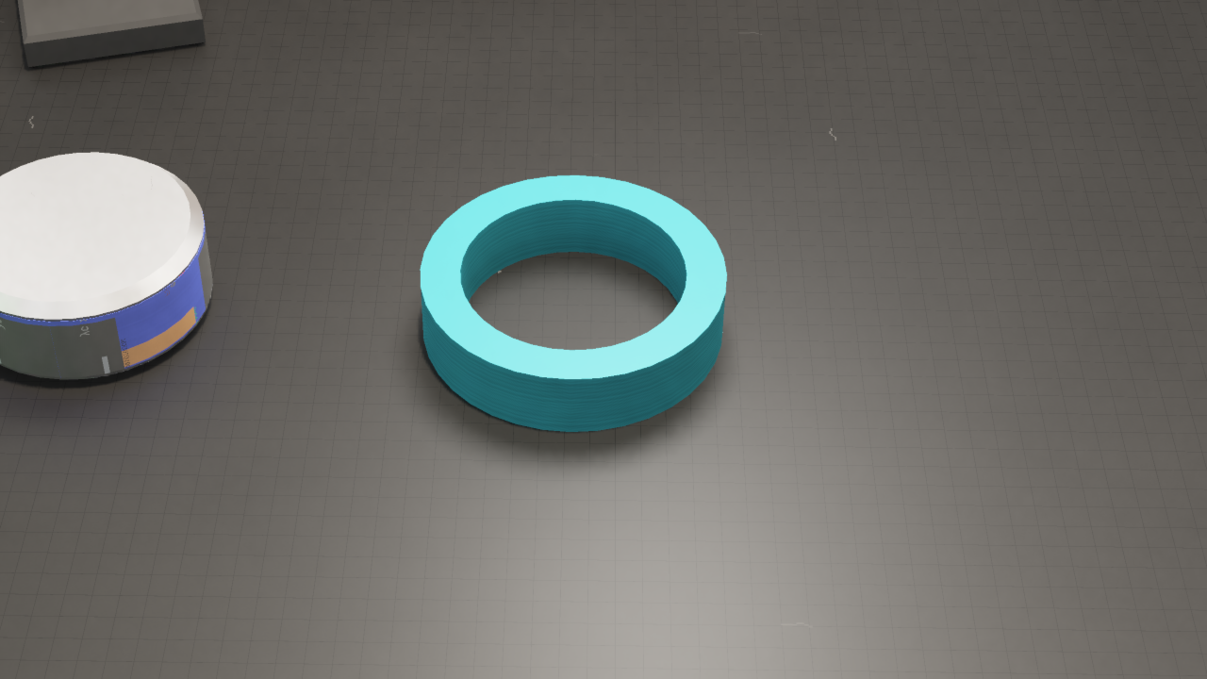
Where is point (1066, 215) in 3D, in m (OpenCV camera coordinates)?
(0.169, -0.045, 0.781)

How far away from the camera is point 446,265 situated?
0.719 metres

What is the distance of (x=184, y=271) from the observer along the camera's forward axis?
706 millimetres

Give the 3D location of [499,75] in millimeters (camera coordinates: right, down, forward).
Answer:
(-41, -103, 838)

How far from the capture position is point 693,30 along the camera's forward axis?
0.862m

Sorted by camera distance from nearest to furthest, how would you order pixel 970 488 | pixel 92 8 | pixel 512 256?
pixel 970 488, pixel 512 256, pixel 92 8

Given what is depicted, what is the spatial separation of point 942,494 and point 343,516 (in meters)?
0.189

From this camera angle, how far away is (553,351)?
27.16 inches

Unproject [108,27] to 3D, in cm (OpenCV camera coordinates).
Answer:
(-19.2, -12.1, 83.2)

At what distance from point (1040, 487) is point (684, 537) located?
0.117 m

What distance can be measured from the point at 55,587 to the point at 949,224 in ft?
1.113

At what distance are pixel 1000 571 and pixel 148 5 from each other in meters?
0.407

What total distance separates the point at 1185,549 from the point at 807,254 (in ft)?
0.573

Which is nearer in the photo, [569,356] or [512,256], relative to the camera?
[569,356]

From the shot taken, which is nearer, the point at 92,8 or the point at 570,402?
the point at 570,402

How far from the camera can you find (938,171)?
79.9 centimetres

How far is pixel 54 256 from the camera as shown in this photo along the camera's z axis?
703mm

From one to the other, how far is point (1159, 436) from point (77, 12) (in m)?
0.441

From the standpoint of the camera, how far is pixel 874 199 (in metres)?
0.786

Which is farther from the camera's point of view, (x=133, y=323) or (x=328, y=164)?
(x=328, y=164)

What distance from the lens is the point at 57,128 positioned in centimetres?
80.9

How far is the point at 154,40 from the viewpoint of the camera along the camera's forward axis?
84.0cm

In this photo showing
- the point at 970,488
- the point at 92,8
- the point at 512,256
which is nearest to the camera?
the point at 970,488
